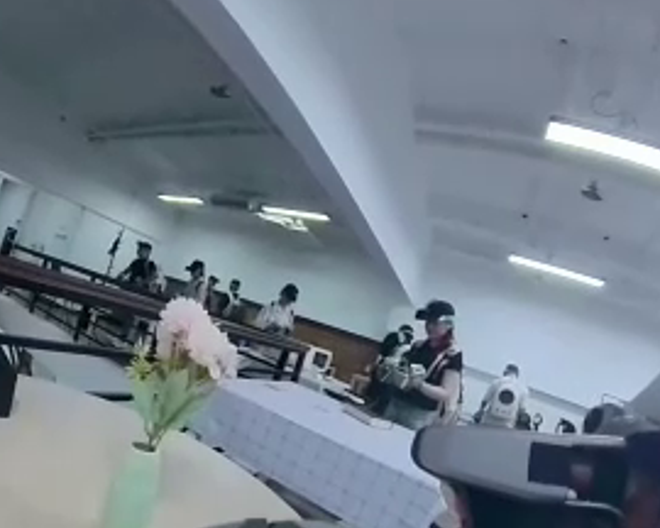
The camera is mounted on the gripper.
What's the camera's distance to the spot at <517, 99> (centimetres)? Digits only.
310.0
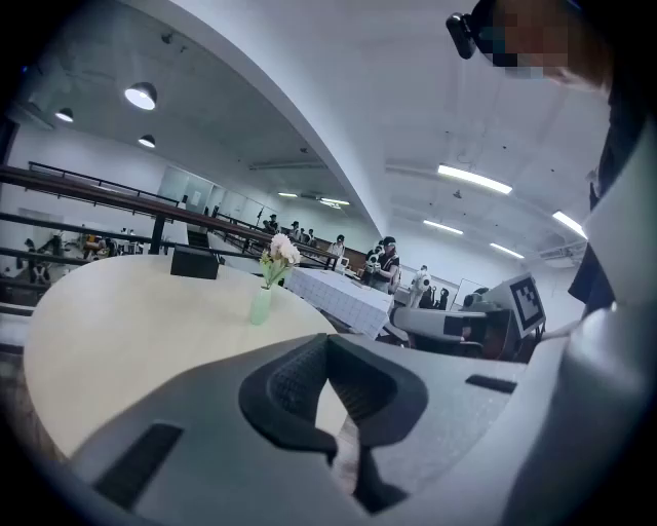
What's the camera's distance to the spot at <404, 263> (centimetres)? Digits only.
508.3
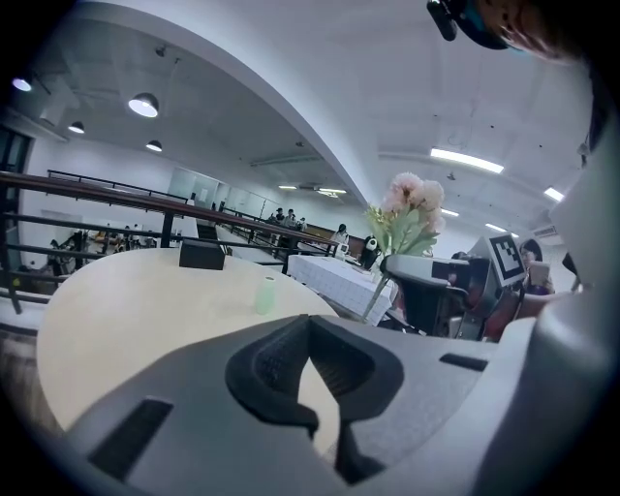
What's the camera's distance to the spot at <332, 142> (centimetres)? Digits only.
164.6
